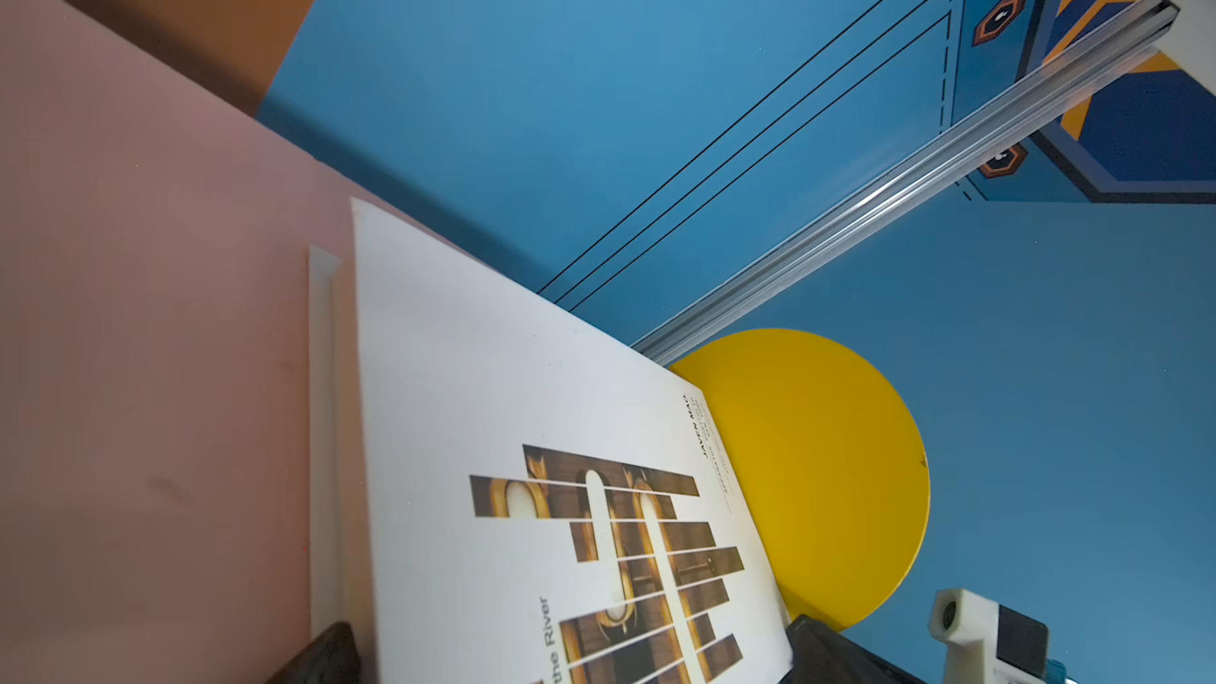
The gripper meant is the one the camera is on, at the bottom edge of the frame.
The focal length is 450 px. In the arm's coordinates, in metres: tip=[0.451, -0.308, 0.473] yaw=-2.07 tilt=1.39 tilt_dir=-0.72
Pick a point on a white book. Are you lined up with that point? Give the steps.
White book: at (566, 612)
Going straight down, the gripper lands at: (497, 678)
Error right in the image ≈ 0.023 m
Error up in the image ≈ 0.021 m
Image right, in the arm's axes = (cos(yaw), sin(yaw)) = (cos(-2.07), sin(-2.07)) = (-0.479, -0.878)
Image up, in the arm's axes = (-sin(yaw), cos(yaw)) = (0.878, -0.479)
Move = error right · image right + error up · image up = 0.023 · (-0.479, -0.878) + 0.021 · (0.878, -0.479) = (0.007, -0.030) m
Goal = tip + move = (0.451, -0.308) + (0.007, -0.030) = (0.458, -0.338) m
Distance to move = √(0.007² + (-0.030)²) = 0.031 m
Lined up (within 0.02 m)? 0.031 ≥ 0.02, so no
